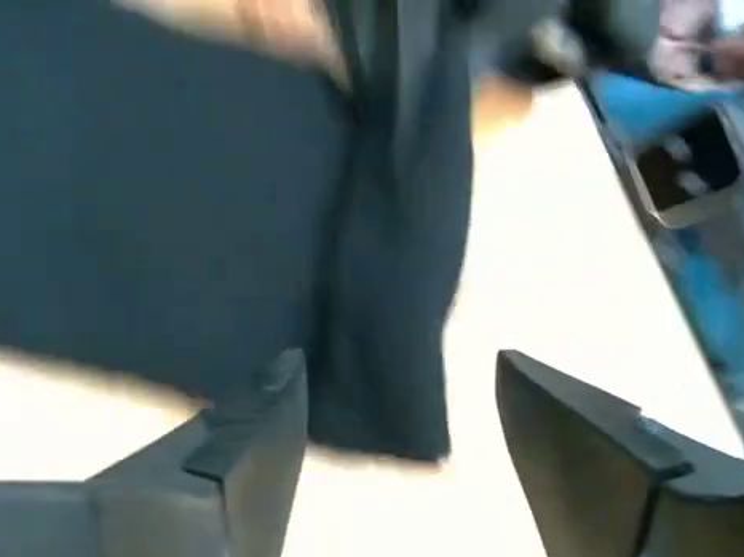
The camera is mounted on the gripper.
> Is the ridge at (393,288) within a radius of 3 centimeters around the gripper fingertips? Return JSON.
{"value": false}
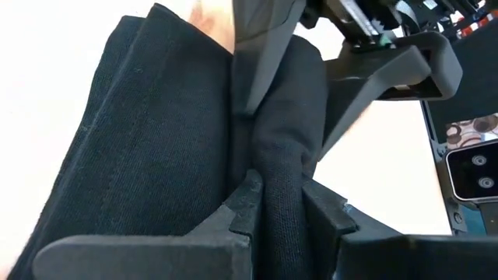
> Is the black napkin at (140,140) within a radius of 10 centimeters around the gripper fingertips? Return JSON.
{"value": true}
